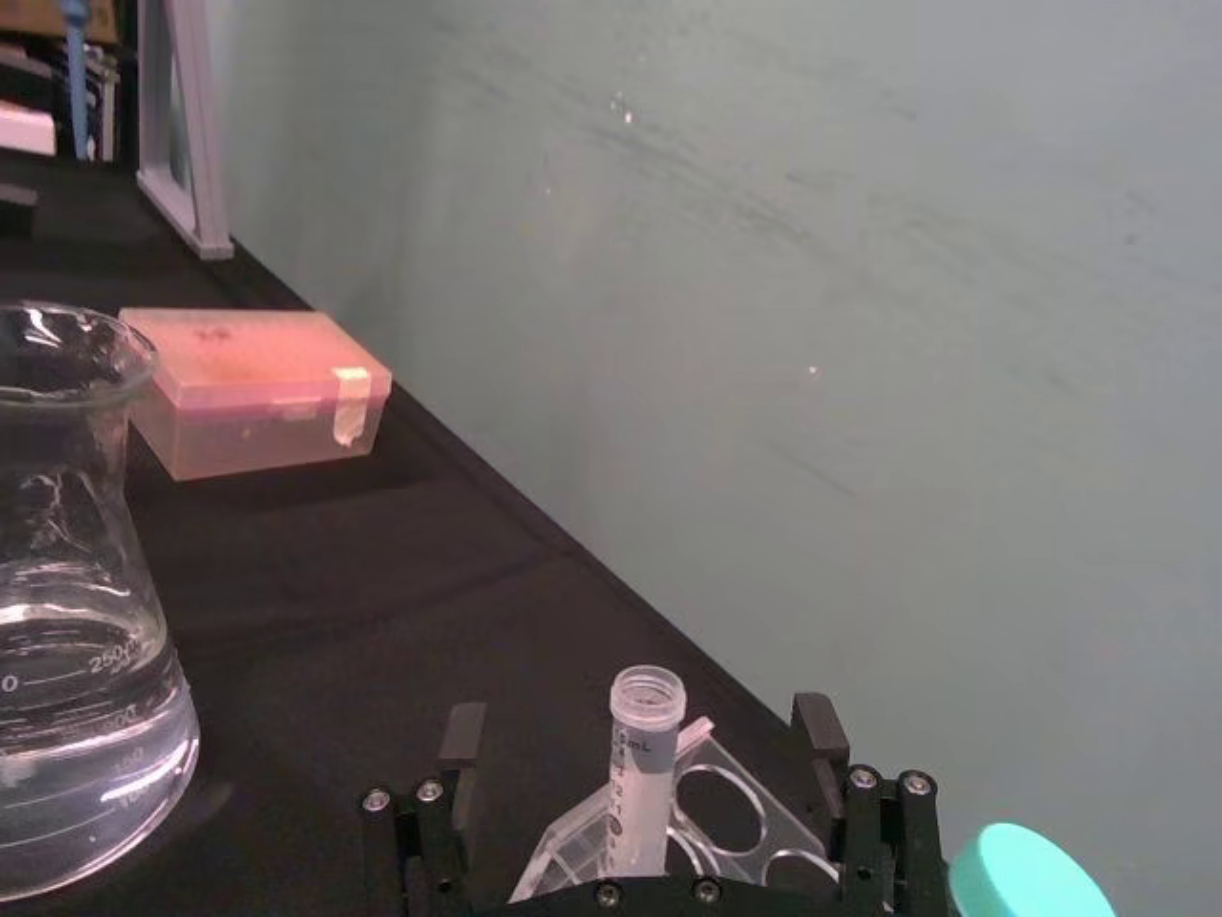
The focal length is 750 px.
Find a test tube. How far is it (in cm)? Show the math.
Location: (646, 692)
Edges: (609, 770), (672, 772)
Size in the image = sqrt((672 - 609)^2 + (772 - 770)^2) = 63 px
True size ≈ 1.6 cm
Distance from the camera = focal length * true size / size in the image = 750 * 1.6 / 63 = 19.0 cm
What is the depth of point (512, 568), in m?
0.405
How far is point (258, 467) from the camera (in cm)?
39.4
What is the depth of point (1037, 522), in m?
0.603
